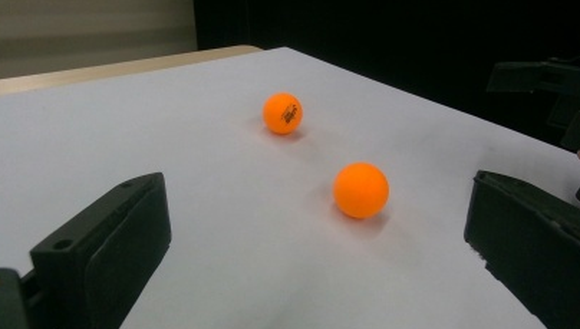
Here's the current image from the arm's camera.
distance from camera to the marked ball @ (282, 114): 0.296 meters
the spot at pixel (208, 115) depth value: 0.333 meters
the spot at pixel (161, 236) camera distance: 0.080 meters
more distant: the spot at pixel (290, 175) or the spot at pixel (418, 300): The spot at pixel (290, 175)
